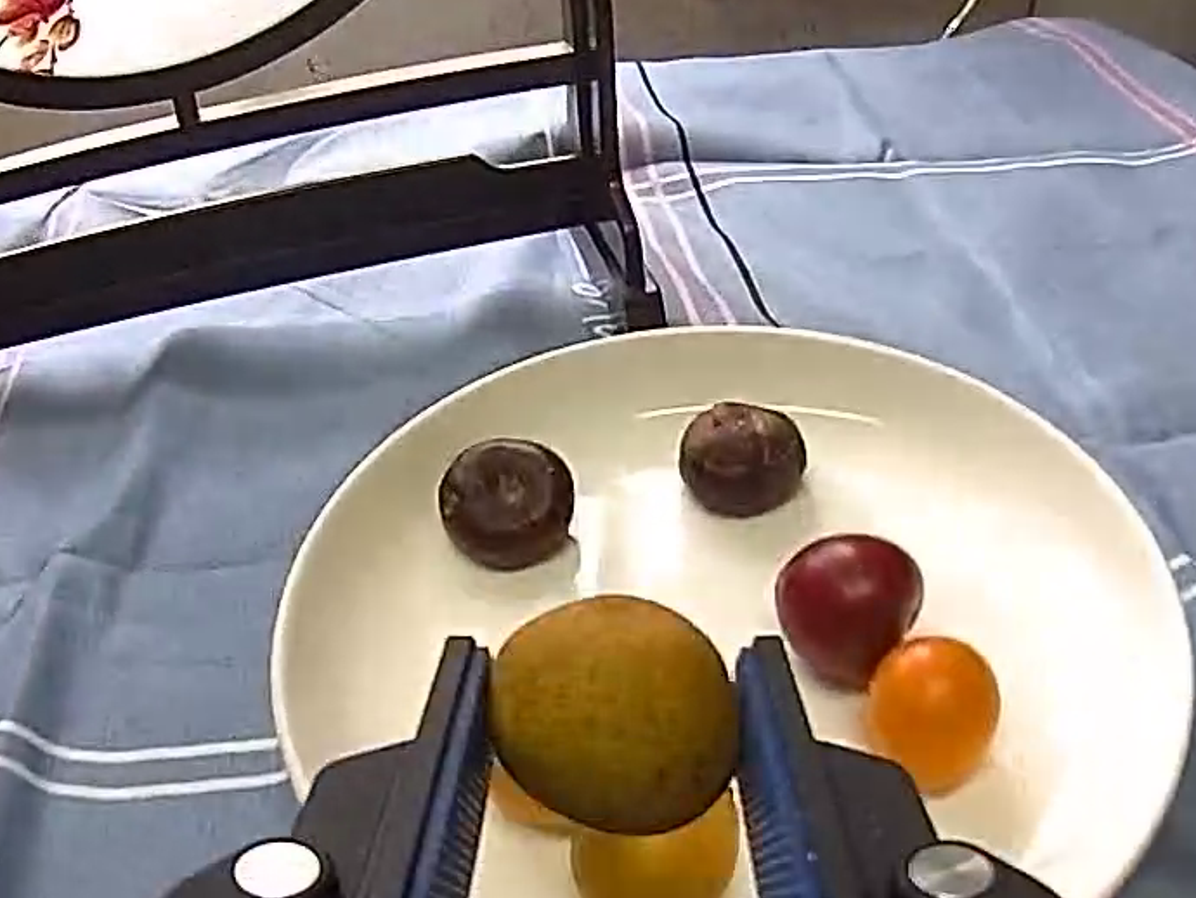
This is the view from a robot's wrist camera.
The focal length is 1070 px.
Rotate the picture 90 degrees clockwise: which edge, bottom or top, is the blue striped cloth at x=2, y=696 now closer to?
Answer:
top
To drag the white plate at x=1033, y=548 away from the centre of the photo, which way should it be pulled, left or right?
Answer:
right
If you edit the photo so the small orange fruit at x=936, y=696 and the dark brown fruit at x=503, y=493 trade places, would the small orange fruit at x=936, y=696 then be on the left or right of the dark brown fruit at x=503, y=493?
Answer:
left
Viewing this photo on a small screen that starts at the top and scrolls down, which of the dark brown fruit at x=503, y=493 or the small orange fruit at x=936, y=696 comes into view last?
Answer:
the small orange fruit
